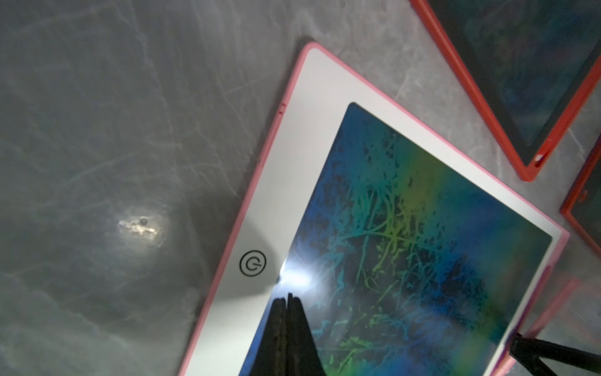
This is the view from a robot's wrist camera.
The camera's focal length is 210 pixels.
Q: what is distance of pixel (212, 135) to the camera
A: 8.7 centimetres
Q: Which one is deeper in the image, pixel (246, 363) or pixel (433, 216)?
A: Pixel (433, 216)
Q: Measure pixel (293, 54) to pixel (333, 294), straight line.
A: 11.7 centimetres
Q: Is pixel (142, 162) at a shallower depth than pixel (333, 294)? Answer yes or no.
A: Yes
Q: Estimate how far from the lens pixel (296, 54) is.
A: 9.1 centimetres
